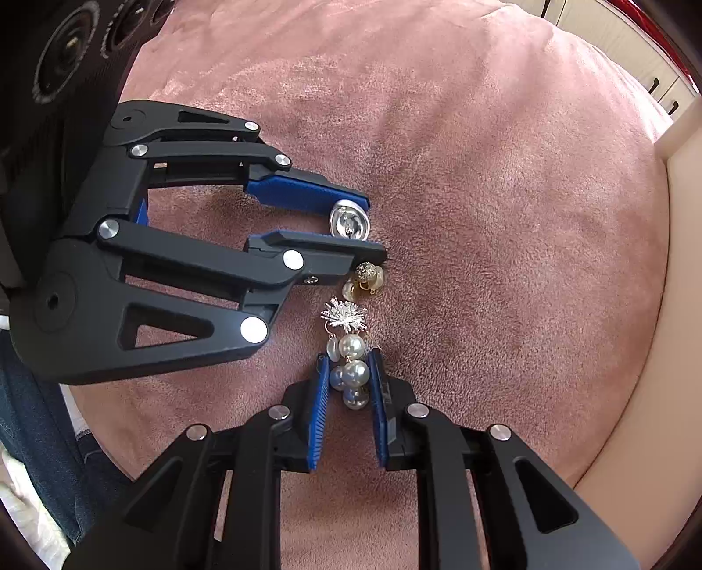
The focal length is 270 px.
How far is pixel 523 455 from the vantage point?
0.173ft

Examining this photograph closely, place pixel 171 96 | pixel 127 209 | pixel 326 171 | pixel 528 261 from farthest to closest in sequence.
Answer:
1. pixel 171 96
2. pixel 326 171
3. pixel 528 261
4. pixel 127 209

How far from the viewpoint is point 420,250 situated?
0.380 feet

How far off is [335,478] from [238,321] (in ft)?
0.29

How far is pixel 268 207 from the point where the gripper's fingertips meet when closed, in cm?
9.2

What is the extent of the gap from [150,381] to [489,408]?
191 mm

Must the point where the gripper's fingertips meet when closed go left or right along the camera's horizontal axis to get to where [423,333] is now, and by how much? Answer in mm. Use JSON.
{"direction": "right", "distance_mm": 29}

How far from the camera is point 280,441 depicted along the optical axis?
0.07m

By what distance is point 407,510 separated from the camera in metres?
0.10

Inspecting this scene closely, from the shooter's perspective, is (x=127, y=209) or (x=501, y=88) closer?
(x=127, y=209)

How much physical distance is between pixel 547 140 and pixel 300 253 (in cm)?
15.1

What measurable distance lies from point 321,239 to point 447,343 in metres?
0.07

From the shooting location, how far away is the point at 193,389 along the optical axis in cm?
12.5

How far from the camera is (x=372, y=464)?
0.341 ft

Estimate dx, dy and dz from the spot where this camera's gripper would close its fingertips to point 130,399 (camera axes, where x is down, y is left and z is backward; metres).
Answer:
(0.040, 0.157, -0.002)

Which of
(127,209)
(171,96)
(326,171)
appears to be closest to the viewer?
(127,209)

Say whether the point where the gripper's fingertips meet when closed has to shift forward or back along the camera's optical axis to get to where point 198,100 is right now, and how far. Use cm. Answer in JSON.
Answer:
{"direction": "forward", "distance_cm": 2.8}

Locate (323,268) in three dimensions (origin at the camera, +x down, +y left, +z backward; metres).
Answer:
(-0.008, 0.010, -0.099)

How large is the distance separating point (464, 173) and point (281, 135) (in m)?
0.10

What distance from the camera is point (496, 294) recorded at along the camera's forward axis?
107 mm

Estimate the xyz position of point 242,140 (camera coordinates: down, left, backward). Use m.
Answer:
(-0.072, 0.052, -0.106)

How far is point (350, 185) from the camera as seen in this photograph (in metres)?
0.13

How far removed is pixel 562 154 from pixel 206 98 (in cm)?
25.9

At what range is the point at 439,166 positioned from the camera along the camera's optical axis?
0.12 metres

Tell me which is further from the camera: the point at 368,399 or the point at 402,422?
the point at 368,399

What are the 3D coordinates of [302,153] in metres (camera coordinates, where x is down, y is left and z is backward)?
(-0.076, 0.027, -0.133)
